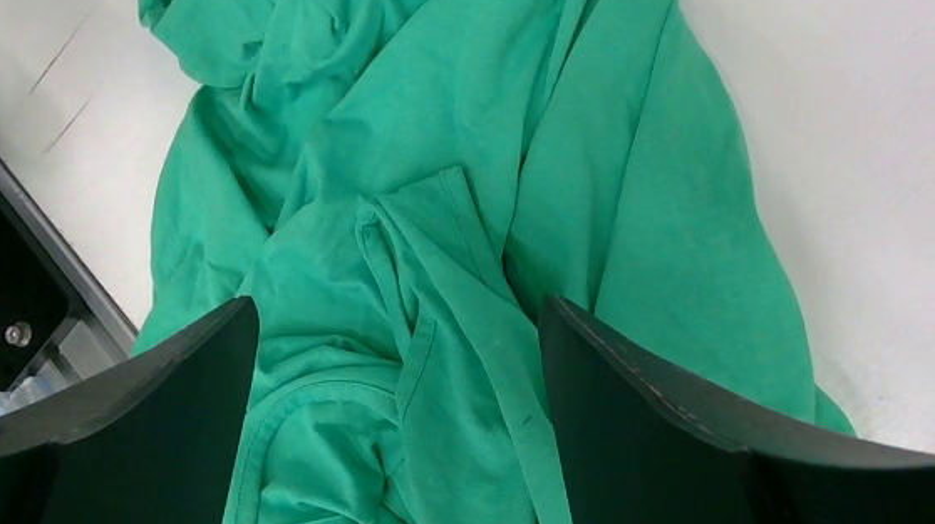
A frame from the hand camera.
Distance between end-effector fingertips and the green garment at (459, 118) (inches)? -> About 5.6 inches from the green garment at (459, 118).
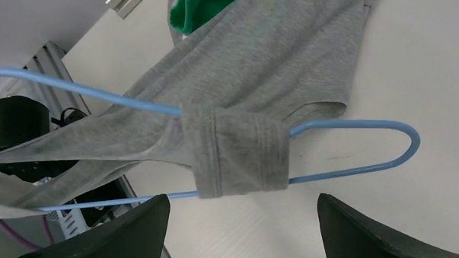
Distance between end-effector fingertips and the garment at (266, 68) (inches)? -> About 8.5 inches from the garment at (266, 68).
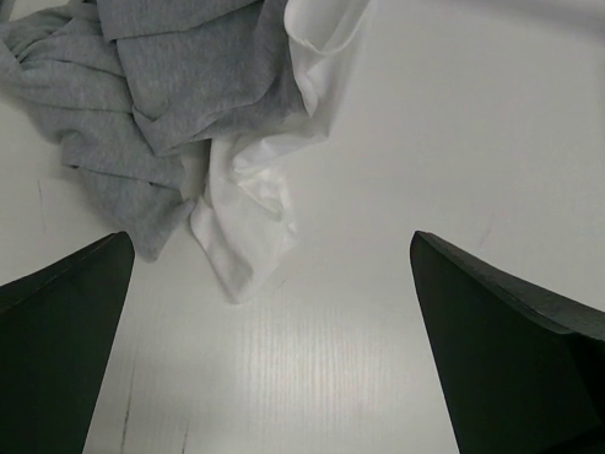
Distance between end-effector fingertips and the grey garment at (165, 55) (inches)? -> About 9.0 inches from the grey garment at (165, 55).
